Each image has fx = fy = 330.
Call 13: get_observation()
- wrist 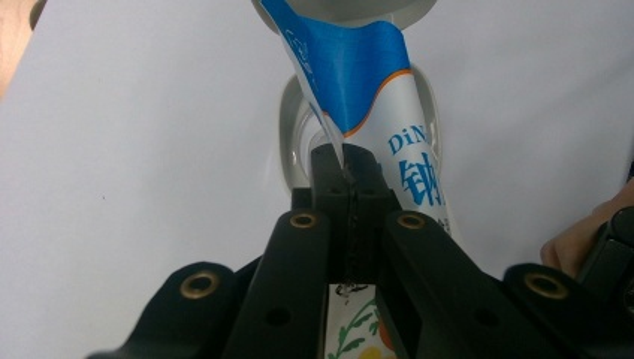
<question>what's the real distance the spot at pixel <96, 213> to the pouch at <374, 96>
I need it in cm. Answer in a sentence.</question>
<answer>The 3D distance between the spot at pixel <96, 213> and the pouch at <374, 96> comes to 25.6 cm.</answer>
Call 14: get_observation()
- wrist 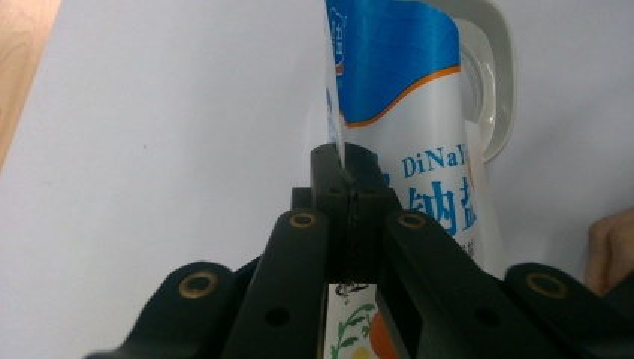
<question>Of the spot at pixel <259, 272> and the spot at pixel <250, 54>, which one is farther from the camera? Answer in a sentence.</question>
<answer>Given the spot at pixel <250, 54> and the spot at pixel <259, 272>, the farther one from the lens is the spot at pixel <250, 54>.</answer>
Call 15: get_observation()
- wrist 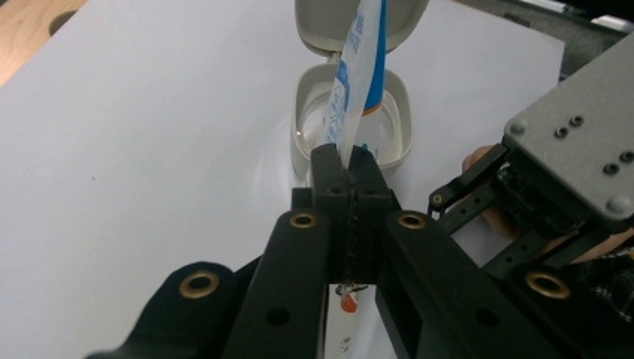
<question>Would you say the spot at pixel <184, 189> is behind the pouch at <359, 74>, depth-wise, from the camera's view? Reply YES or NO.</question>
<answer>YES</answer>
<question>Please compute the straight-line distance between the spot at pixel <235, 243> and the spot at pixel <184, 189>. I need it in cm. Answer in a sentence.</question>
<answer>The vector from the spot at pixel <235, 243> to the spot at pixel <184, 189> has a length of 6.6 cm.</answer>
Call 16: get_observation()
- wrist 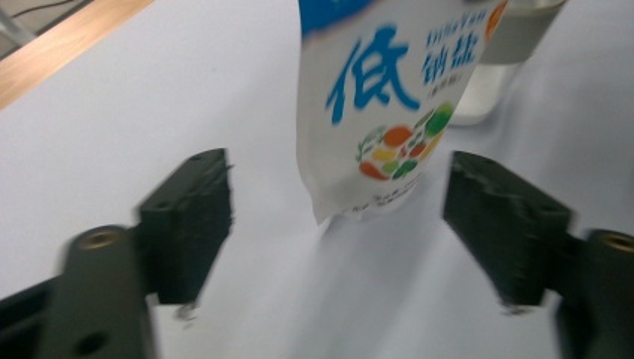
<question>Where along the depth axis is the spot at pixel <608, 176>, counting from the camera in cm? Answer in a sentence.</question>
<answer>From the lens, the spot at pixel <608, 176> is about 23.5 cm away.</answer>
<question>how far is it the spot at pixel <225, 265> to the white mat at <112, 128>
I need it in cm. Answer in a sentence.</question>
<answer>distance from the spot at pixel <225, 265> to the white mat at <112, 128> is roughly 16.1 cm</answer>
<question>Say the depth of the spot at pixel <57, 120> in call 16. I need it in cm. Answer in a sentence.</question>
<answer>From where the picture was taken, the spot at pixel <57, 120> in call 16 is about 28.1 cm away.</answer>
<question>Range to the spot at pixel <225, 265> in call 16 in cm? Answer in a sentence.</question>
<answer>The camera is separated from the spot at pixel <225, 265> in call 16 by 21.7 cm.</answer>
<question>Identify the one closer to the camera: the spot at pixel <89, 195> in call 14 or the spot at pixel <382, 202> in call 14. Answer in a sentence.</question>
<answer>Between the spot at pixel <89, 195> in call 14 and the spot at pixel <382, 202> in call 14, the lens is nearest to the spot at pixel <382, 202> in call 14.</answer>
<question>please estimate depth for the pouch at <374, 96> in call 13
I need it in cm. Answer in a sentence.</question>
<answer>The distance from the camera to the pouch at <374, 96> in call 13 is 12.3 cm.</answer>
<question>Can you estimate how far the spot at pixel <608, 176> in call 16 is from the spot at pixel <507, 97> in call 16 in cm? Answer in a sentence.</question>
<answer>A string stretched from the spot at pixel <507, 97> in call 16 to the spot at pixel <608, 176> in call 16 would measure 9.2 cm.</answer>
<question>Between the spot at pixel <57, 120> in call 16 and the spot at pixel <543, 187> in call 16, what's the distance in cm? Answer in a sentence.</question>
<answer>Measured in 3D, the distance from the spot at pixel <57, 120> in call 16 to the spot at pixel <543, 187> in call 16 is 39.8 cm.</answer>
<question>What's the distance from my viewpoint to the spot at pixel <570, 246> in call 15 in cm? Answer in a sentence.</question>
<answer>From the lens, the spot at pixel <570, 246> in call 15 is about 16.5 cm away.</answer>
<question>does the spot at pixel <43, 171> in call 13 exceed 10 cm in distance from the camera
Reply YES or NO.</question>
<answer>YES</answer>
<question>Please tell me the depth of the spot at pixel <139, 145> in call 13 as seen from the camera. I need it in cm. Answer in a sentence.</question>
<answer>The depth of the spot at pixel <139, 145> in call 13 is 27.0 cm.</answer>
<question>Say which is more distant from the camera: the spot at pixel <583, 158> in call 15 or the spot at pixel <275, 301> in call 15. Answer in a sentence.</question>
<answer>Comparing the spot at pixel <275, 301> in call 15 and the spot at pixel <583, 158> in call 15, the more distant object is the spot at pixel <583, 158> in call 15.</answer>
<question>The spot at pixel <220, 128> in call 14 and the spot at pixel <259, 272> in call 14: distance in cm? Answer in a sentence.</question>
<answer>The real-world distance between the spot at pixel <220, 128> in call 14 and the spot at pixel <259, 272> in call 14 is approximately 21.5 cm.</answer>
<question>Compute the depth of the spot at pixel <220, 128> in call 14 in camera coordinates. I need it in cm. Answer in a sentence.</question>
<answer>The spot at pixel <220, 128> in call 14 sits 25.8 cm from the camera.</answer>
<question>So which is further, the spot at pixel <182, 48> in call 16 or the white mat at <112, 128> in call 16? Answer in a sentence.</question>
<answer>Between the spot at pixel <182, 48> in call 16 and the white mat at <112, 128> in call 16, the greater distance from the camera belongs to the spot at pixel <182, 48> in call 16.</answer>
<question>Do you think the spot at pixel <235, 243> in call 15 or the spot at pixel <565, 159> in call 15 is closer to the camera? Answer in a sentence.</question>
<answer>Between the spot at pixel <565, 159> in call 15 and the spot at pixel <235, 243> in call 15, the nearer to the camera turns out to be the spot at pixel <565, 159> in call 15.</answer>
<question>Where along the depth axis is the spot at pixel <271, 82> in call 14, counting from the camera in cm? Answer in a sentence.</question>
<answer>The depth of the spot at pixel <271, 82> in call 14 is 25.1 cm.</answer>
